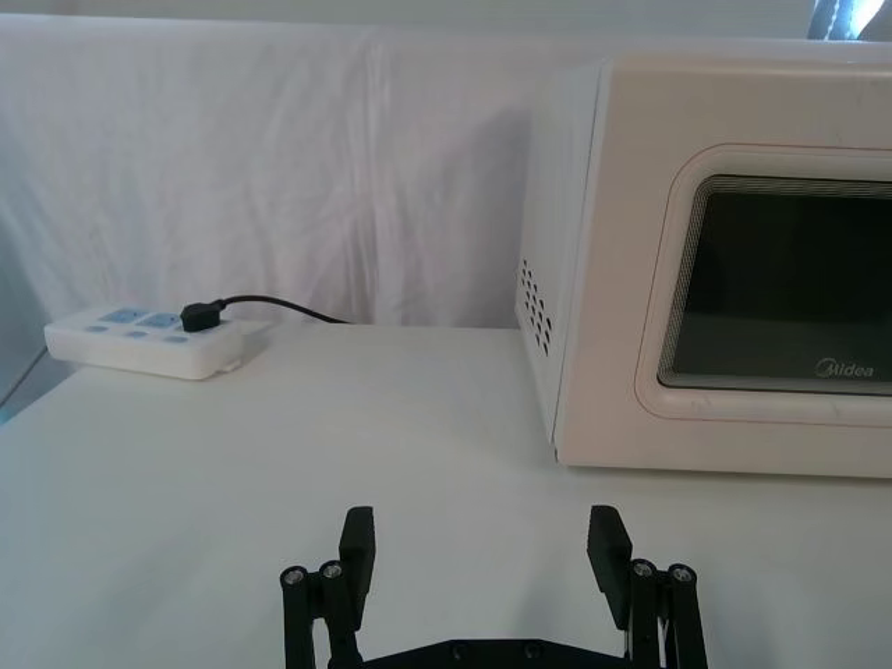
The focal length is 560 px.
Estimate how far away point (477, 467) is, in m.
0.377
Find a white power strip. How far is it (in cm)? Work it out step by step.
Location: (151, 343)
Edge pixels: (45, 328), (241, 354)
Size in pixels = sqrt((241 - 45)^2 + (354 - 328)^2) = 198 px
Actual size ≈ 17.9 cm
Distance = focal length * actual size / size in pixels = 560 * 17.9 / 198 = 50.6 cm
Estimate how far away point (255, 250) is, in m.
0.660
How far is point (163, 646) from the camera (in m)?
0.242
